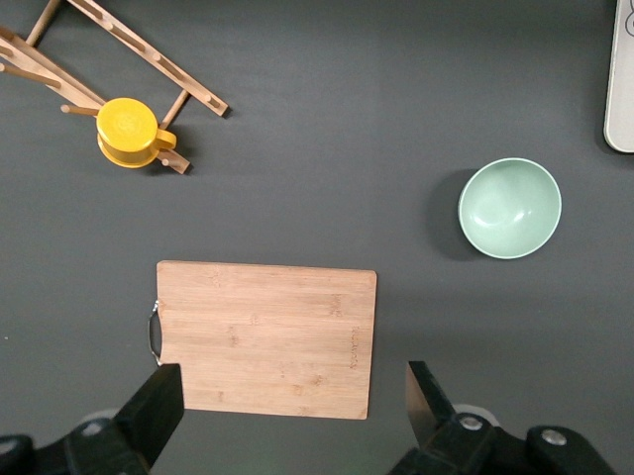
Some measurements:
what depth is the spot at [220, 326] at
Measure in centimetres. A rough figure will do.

59 centimetres

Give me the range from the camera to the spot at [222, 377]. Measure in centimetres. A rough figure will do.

60 centimetres

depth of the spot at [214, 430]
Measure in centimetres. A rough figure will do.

63 centimetres

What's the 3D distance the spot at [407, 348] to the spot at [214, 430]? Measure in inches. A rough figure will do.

13 inches

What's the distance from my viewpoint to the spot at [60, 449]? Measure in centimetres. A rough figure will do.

10 centimetres

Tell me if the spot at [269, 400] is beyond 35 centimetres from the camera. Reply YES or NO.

YES

